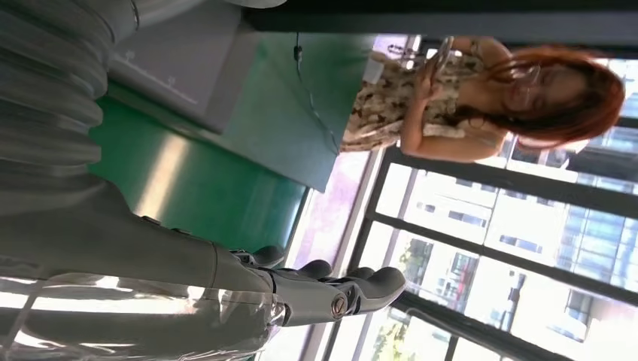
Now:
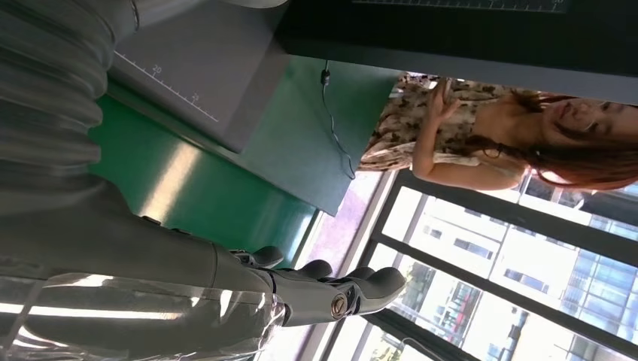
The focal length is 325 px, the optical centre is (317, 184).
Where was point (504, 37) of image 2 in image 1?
out of view
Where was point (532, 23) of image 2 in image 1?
out of view
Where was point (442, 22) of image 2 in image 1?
out of view
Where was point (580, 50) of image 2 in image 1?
out of view
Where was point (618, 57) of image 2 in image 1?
out of view
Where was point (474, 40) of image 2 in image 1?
out of view
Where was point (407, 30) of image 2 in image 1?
out of view
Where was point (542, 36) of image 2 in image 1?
out of view
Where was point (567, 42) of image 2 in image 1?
out of view
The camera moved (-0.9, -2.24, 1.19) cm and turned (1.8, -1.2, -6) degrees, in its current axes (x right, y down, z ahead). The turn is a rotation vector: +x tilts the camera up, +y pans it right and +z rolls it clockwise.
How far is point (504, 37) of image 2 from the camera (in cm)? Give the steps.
In image 1: out of view, so can't triangulate
Depth by eye ≈ 23.8 cm
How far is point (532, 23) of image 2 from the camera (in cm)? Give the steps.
In image 1: out of view, so can't triangulate
Depth by eye ≈ 23.2 cm
